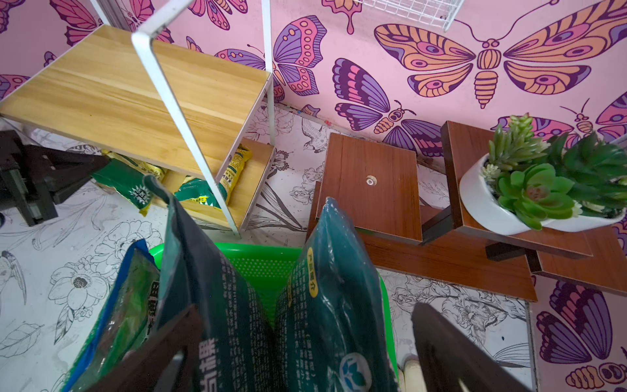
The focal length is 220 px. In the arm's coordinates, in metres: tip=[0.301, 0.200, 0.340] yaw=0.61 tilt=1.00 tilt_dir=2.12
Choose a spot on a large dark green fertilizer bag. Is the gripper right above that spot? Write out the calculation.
Large dark green fertilizer bag: pixel (329, 325)
Going straight down, the gripper lands at: (298, 323)
Offset right in the picture ~ 0.017 m
Offset up in the picture ~ -0.001 m
Picture right, in the arm's axes = (cos(yaw), sin(yaw)) = (cos(0.61), sin(0.61)) = (0.820, 0.573)
Picture up, in the arm's axes = (-sin(yaw), cos(yaw)) = (-0.573, 0.820)
Move = offset right * picture right + offset up * picture up = 0.017 * (0.820, 0.573) + (-0.001) * (-0.573, 0.820) = (0.015, 0.009) m
Goal = tip + move = (0.301, 0.200) + (0.015, 0.009) = (0.316, 0.209) m
Distance to move = sqrt(0.015**2 + 0.009**2) = 0.017 m
Lined up (within 0.02 m)? 0.017 < 0.02, so yes
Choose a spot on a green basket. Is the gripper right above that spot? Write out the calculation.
Green basket: pixel (264, 264)
Going straight down, the gripper lands at: (298, 323)
Offset right in the picture ~ -0.045 m
Offset up in the picture ~ 0.081 m
Picture right, in the arm's axes = (cos(yaw), sin(yaw)) = (cos(0.61), sin(0.61)) = (0.820, 0.573)
Picture up, in the arm's axes = (-sin(yaw), cos(yaw)) = (-0.573, 0.820)
Move = offset right * picture right + offset up * picture up = -0.045 * (0.820, 0.573) + 0.081 * (-0.573, 0.820) = (-0.083, 0.041) m
Goal = tip + move = (0.301, 0.200) + (-0.083, 0.041) = (0.218, 0.241) m
Distance to move = sqrt((-0.083)**2 + 0.041**2) = 0.093 m
Lined up (within 0.02 m)? 0.093 >= 0.02, so no
